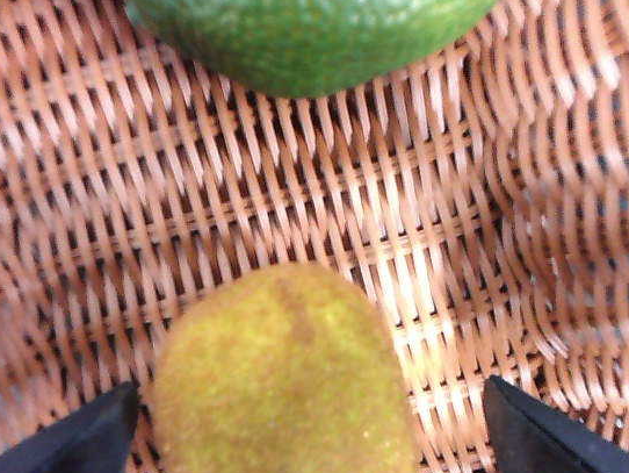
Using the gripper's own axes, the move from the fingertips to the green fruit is 1 millimeter to the left, 78 millimeters up and 8 millimeters forward.
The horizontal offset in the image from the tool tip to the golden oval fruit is 6 millimeters to the left.
